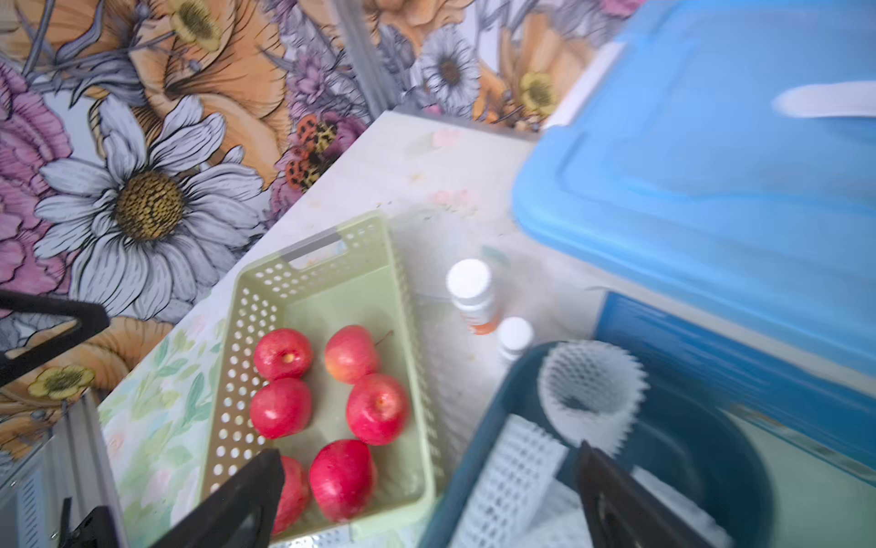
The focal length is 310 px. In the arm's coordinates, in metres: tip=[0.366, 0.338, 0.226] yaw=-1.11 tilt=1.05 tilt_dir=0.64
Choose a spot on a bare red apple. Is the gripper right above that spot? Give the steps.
Bare red apple: at (281, 408)
Where the gripper would land: (499, 480)
Gap right in the picture ≈ -0.209 m
Gap up in the picture ≈ 0.058 m
Picture right, in the arm's axes = (cos(yaw), sin(yaw)) = (cos(-1.11), sin(-1.11)) = (0.445, -0.896)
Picture up, in the arm's axes = (-sin(yaw), cos(yaw)) = (0.896, 0.445)
Move = gap right × picture right + gap up × picture up = -0.209 × (0.445, -0.896) + 0.058 × (0.896, 0.445) = (-0.041, 0.213) m
Target = tip + move = (0.366, 0.338) + (-0.041, 0.213) = (0.325, 0.551) m
Distance to move = √((-0.041)² + 0.213²) = 0.217 m
Lined up (within 0.02 m)? 0.217 ≥ 0.02, so no
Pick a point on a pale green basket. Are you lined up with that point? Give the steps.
Pale green basket: at (320, 295)
Where the gripper would land: (499, 480)
Gap right in the picture ≈ -0.232 m
Gap up in the picture ≈ 0.210 m
Picture right, in the arm's axes = (cos(yaw), sin(yaw)) = (cos(-1.11), sin(-1.11)) = (0.445, -0.896)
Picture up, in the arm's axes = (-sin(yaw), cos(yaw)) = (0.896, 0.445)
Move = gap right × picture right + gap up × picture up = -0.232 × (0.445, -0.896) + 0.210 × (0.896, 0.445) = (0.085, 0.301) m
Target = tip + move = (0.366, 0.338) + (0.085, 0.301) = (0.451, 0.639) m
Distance to move = √(0.085² + 0.301²) = 0.313 m
Lined up (within 0.02 m)? 0.313 ≥ 0.02, so no
